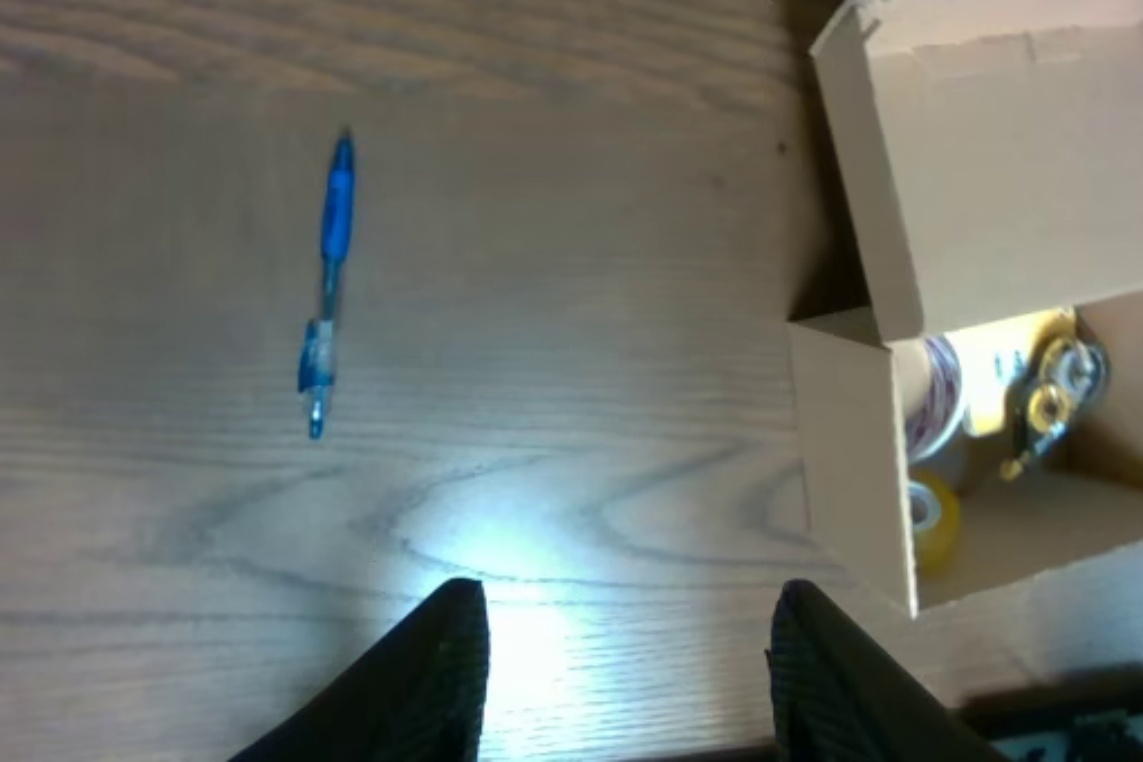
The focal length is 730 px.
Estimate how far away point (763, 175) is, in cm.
39.0
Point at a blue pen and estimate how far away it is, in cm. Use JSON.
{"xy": [317, 357], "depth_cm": 34.7}
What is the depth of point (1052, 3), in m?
0.318
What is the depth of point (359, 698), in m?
0.063
